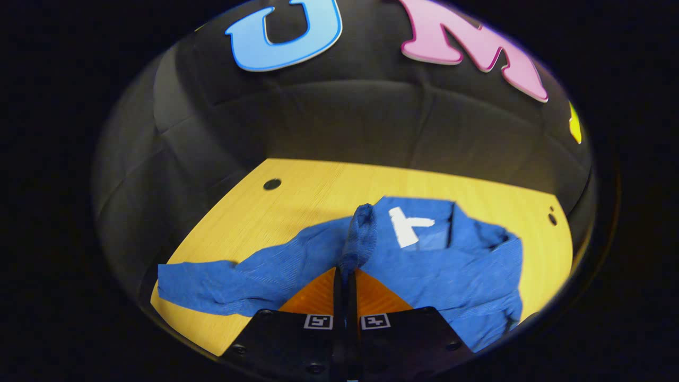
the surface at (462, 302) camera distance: 14cm
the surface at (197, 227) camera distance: 34cm
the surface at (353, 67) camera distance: 25cm
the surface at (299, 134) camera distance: 44cm
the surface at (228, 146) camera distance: 56cm
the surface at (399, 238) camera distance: 27cm
